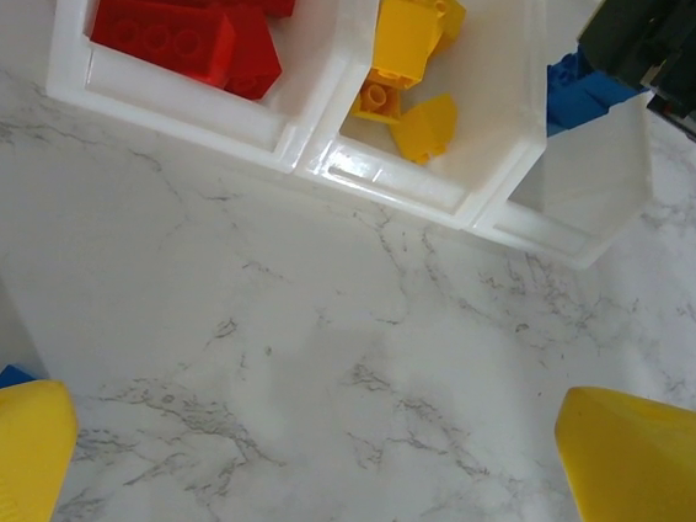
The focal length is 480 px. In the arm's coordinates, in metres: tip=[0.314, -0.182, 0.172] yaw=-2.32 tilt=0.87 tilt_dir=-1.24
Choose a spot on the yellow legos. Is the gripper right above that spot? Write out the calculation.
Yellow legos: pixel (405, 46)
Spot straight below the gripper: (155, 381)
Gap right in the picture ≈ 0.106 m
Gap up in the picture ≈ 0.181 m
Picture right, in the arm's axes = (cos(yaw), sin(yaw)) = (cos(-2.32), sin(-2.32)) = (-0.681, -0.732)
Picture up, in the arm's axes = (-sin(yaw), cos(yaw)) = (0.732, -0.681)
Move = gap right × picture right + gap up × picture up = 0.106 × (-0.681, -0.732) + 0.181 × (0.732, -0.681) = (0.060, -0.201) m
Goal = tip + move = (0.314, -0.182) + (0.060, -0.201) = (0.374, -0.383) m
Distance to move = √(0.060² + (-0.201)²) = 0.210 m
Lined up (within 0.02 m)? 0.210 ≥ 0.02, so no
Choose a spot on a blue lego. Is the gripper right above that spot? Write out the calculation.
Blue lego: pixel (571, 89)
Spot straight below the gripper: (155, 381)
Gap right in the picture ≈ 0.250 m
Gap up in the picture ≈ 0.197 m
Picture right, in the arm's axes = (cos(yaw), sin(yaw)) = (cos(-2.32), sin(-2.32)) = (-0.681, -0.732)
Picture up, in the arm's axes = (-sin(yaw), cos(yaw)) = (0.732, -0.681)
Move = gap right × picture right + gap up × picture up = 0.250 × (-0.681, -0.732) + 0.197 × (0.732, -0.681) = (-0.026, -0.317) m
Goal = tip + move = (0.314, -0.182) + (-0.026, -0.317) = (0.288, -0.499) m
Distance to move = √((-0.026)² + (-0.317)²) = 0.318 m
Lined up (within 0.02 m)? 0.318 ≥ 0.02, so no
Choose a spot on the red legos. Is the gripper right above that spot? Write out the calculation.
Red legos: pixel (183, 33)
Spot straight below the gripper: (155, 381)
Gap right in the picture ≈ -0.010 m (as if seen from straight overhead; perspective puts the point's pixel right of the landing spot)
Gap up in the picture ≈ 0.156 m
Picture right, in the arm's axes = (cos(yaw), sin(yaw)) = (cos(-2.32), sin(-2.32)) = (-0.681, -0.732)
Picture up, in the arm's axes = (-sin(yaw), cos(yaw)) = (0.732, -0.681)
Move = gap right × picture right + gap up × picture up = -0.010 × (-0.681, -0.732) + 0.156 × (0.732, -0.681) = (0.121, -0.099) m
Goal = tip + move = (0.314, -0.182) + (0.121, -0.099) = (0.435, -0.281) m
Distance to move = √(0.121² + (-0.099)²) = 0.156 m
Lined up (within 0.02 m)? 0.156 ≥ 0.02, so no
